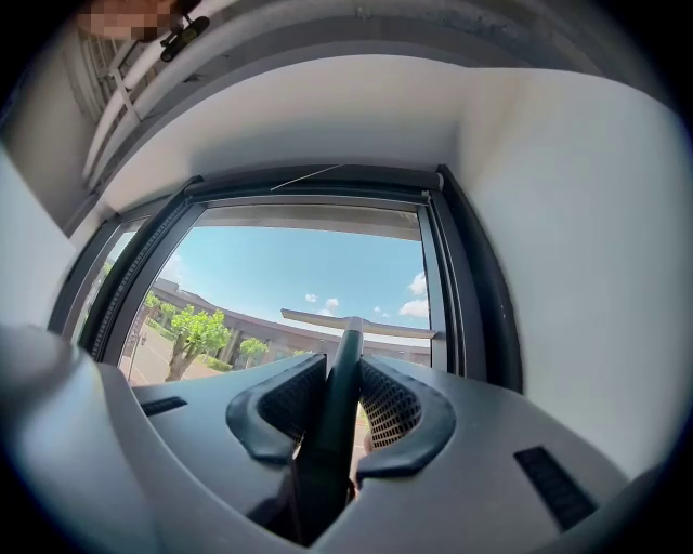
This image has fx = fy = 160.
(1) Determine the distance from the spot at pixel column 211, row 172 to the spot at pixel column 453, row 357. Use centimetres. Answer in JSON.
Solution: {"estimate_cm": 89.6}
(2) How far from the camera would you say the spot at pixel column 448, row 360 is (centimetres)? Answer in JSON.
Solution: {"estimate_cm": 18.3}
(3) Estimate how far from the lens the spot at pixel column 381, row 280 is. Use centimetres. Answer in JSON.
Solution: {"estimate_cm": 35.0}
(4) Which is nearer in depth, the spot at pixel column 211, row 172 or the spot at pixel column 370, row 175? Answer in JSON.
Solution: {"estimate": "spot at pixel column 370, row 175"}
